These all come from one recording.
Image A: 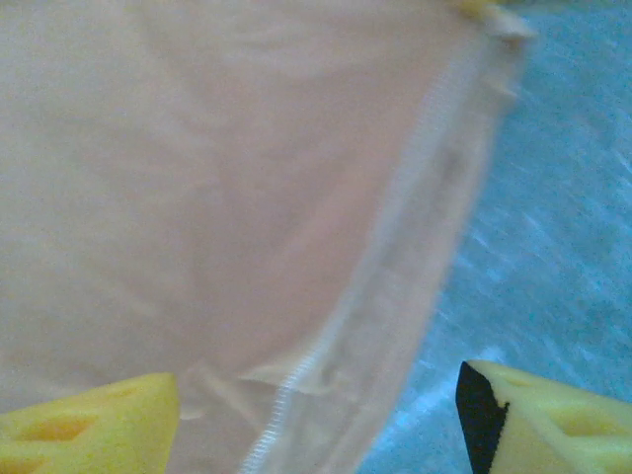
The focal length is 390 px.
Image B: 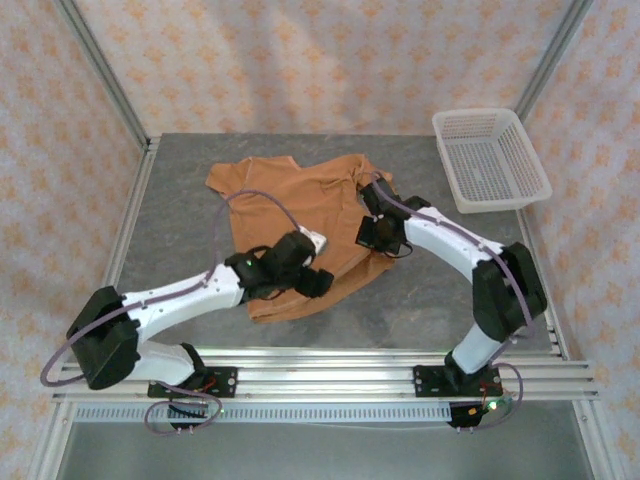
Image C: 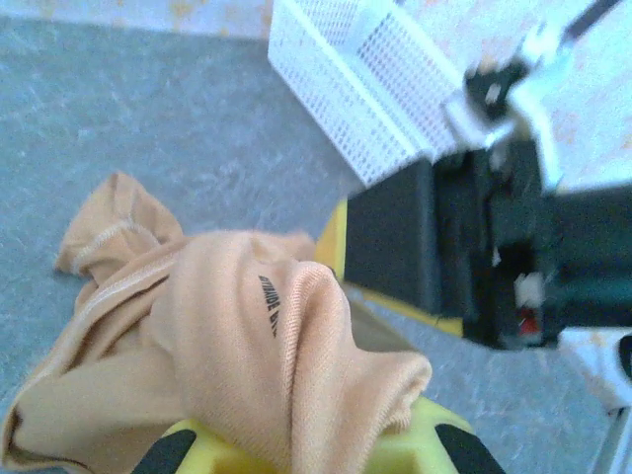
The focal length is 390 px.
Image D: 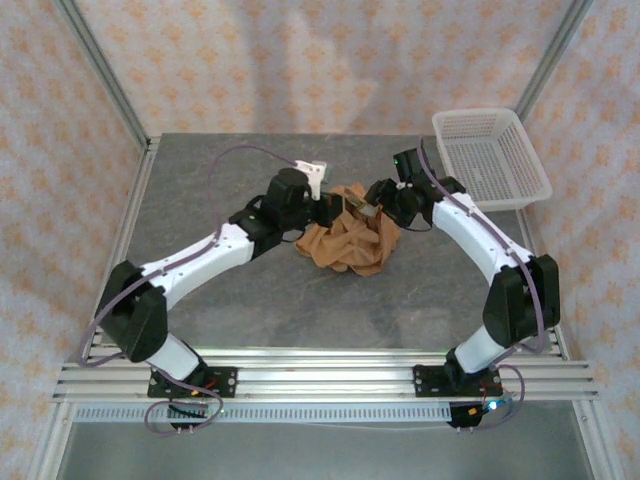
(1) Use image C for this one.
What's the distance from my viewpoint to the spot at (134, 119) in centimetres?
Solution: About 38.7 centimetres.
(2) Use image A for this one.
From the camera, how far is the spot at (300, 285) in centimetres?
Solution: About 20.2 centimetres.
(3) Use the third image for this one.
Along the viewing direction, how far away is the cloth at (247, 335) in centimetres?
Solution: About 8.5 centimetres.
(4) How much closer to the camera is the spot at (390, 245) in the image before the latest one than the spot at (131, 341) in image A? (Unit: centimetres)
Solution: 4.4 centimetres.
